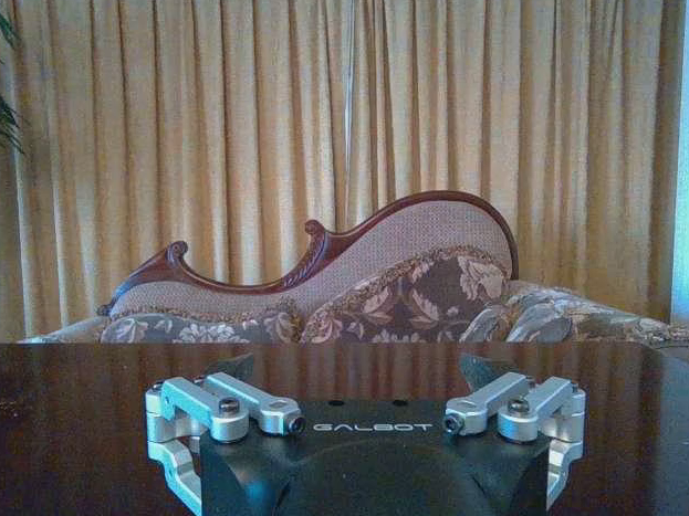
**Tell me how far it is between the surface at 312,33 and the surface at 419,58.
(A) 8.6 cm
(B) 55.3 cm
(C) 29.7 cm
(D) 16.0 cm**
(B) 55.3 cm

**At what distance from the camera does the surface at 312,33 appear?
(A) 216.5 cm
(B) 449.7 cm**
(A) 216.5 cm

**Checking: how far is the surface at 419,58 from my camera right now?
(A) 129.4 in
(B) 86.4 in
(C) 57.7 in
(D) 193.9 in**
(B) 86.4 in

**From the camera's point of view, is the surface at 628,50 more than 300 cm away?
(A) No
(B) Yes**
(A) No

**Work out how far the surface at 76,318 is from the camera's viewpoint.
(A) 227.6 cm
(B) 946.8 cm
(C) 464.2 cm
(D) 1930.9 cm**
(A) 227.6 cm

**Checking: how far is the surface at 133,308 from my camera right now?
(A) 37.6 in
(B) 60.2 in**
(B) 60.2 in

